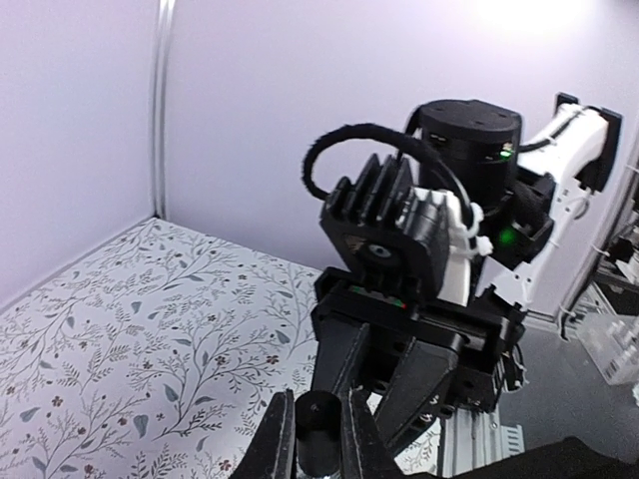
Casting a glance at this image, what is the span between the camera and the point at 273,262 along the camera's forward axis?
69.4 cm

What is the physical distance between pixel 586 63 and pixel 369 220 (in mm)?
656

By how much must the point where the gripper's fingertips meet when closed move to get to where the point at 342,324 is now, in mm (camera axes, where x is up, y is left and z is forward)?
(11, -11, 55)

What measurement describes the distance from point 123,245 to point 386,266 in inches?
27.47

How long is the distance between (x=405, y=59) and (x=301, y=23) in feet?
0.684

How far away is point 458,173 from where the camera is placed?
0.545ft

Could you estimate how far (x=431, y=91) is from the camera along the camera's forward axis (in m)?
0.545

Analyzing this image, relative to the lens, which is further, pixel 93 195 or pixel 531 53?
pixel 93 195

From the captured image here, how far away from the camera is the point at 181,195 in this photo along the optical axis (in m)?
0.797

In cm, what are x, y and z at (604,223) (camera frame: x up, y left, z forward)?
(2.4, -58.5, 52.0)

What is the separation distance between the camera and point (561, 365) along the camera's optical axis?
509 millimetres

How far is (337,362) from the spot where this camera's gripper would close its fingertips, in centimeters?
4.5

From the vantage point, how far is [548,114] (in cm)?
49.0

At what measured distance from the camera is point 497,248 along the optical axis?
22.7 cm

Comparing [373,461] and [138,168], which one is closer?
[373,461]

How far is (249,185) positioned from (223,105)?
7.25 inches

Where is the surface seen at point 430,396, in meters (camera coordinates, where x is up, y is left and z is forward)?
(-0.065, -0.046, 0.121)

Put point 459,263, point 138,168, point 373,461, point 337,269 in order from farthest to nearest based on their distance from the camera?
point 138,168, point 337,269, point 459,263, point 373,461

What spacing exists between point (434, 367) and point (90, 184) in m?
0.711

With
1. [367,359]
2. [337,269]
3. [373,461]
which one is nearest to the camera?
[373,461]

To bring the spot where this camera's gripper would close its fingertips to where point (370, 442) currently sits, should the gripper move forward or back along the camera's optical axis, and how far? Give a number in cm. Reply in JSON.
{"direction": "back", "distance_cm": 2.7}

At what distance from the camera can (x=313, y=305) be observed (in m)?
0.594

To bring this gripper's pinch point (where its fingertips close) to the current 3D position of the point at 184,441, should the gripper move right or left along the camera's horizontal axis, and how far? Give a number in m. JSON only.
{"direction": "left", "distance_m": 0.154}

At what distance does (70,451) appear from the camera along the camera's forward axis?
0.867ft

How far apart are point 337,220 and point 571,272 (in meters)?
0.739

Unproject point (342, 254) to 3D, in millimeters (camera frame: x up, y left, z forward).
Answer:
(-7, -9, 116)

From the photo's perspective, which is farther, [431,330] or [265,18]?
[265,18]
